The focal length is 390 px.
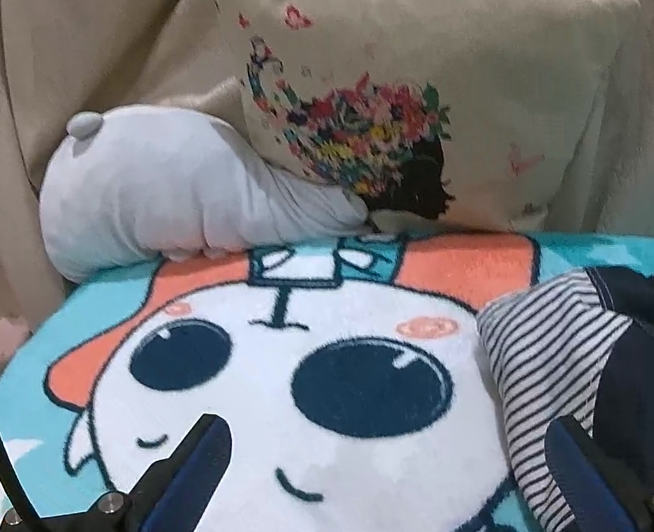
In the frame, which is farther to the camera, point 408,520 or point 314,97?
point 314,97

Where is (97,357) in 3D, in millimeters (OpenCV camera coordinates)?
(-223, 79, 321)

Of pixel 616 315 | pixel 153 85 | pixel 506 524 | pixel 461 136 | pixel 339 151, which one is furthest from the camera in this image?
pixel 153 85

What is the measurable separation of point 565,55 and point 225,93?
0.354 m

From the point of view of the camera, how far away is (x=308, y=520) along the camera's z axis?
169 mm

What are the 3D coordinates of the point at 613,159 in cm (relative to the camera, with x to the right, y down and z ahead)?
(31.1, -12.9, 34.0)

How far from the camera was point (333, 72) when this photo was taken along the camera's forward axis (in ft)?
0.961

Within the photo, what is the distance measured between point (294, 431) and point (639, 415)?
0.190 m

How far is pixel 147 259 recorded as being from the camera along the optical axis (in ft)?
1.538

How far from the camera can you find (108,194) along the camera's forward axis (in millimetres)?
385

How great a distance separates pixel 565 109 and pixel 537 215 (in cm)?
13.6

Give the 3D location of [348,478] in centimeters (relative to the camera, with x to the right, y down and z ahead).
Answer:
(0.9, 11.2, 18.7)

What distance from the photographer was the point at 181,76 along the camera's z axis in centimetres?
46.8

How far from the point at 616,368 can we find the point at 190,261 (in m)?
0.438

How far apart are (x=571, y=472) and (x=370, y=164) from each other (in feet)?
0.997

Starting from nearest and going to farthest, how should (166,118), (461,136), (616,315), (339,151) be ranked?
(616,315)
(461,136)
(339,151)
(166,118)

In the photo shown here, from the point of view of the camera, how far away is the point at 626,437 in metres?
0.122

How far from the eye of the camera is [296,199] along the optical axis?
0.404 meters

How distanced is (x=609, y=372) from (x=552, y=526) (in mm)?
78

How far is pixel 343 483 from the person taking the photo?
0.184 meters

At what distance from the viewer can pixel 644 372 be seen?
0.135 metres

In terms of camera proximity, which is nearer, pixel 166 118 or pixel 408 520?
pixel 408 520

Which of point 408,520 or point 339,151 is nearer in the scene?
point 408,520
